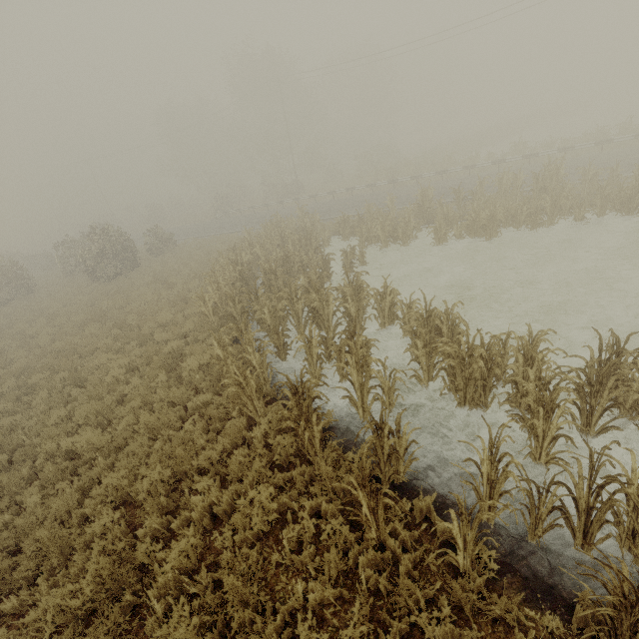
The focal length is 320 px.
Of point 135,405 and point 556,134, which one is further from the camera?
point 556,134

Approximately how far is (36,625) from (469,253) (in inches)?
642

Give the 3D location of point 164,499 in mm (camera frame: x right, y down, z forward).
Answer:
(-2701, 3135, 5559)

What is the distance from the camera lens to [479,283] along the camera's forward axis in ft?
38.7

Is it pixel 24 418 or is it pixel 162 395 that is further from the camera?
pixel 24 418

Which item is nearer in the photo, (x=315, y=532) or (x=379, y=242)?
(x=315, y=532)

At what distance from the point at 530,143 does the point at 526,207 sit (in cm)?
3382

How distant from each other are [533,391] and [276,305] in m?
7.60

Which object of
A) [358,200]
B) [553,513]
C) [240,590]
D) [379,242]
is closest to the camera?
[240,590]

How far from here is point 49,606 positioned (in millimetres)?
4629

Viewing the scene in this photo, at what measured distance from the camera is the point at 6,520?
20.4 ft

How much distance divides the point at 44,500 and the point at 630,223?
20.2 meters

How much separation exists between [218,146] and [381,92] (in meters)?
27.2

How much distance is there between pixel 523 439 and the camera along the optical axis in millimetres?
5844

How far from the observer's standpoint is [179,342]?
1096cm

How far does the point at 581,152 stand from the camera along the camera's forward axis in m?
23.5

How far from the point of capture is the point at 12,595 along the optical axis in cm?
510

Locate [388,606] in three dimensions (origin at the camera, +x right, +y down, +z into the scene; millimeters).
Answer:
(861, 3560, 3963)

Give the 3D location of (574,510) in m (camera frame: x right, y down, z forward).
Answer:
(3.66, 2.74, 4.58)

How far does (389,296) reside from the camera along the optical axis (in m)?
9.37

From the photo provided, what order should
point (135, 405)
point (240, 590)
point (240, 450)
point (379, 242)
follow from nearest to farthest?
point (240, 590) → point (240, 450) → point (135, 405) → point (379, 242)

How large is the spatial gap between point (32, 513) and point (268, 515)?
14.9 ft
